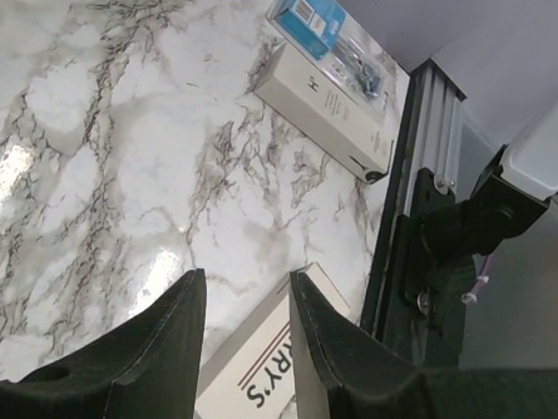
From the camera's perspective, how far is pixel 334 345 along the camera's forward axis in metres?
0.088

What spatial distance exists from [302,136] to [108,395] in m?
0.475

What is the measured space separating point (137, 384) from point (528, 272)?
78.2 cm

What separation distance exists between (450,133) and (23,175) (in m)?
0.598

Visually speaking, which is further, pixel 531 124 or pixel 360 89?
pixel 360 89

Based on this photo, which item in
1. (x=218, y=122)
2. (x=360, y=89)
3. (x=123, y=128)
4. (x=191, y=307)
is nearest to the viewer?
(x=191, y=307)

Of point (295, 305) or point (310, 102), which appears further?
point (310, 102)

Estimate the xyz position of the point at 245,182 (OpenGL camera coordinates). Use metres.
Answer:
(-0.031, 0.025, -0.451)

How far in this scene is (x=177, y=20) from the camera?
46.5cm

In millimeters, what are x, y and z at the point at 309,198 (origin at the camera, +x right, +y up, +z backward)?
(30, 11, -498)

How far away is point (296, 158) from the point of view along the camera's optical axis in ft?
1.660

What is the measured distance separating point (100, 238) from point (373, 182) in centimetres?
31.9

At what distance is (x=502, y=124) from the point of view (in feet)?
2.680

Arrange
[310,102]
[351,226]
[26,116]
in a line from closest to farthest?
[26,116]
[310,102]
[351,226]

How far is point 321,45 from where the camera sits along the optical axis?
1.865 ft

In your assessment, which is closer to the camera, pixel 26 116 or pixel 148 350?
pixel 148 350

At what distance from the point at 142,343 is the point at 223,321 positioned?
30.6cm

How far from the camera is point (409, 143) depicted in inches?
25.90

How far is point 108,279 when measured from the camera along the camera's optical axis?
1.116 ft

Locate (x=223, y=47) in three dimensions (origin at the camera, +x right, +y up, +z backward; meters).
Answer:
(-0.055, 0.162, -0.493)

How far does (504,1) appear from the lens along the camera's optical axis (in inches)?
26.39

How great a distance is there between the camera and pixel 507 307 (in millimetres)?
669

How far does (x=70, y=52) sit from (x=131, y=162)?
99mm
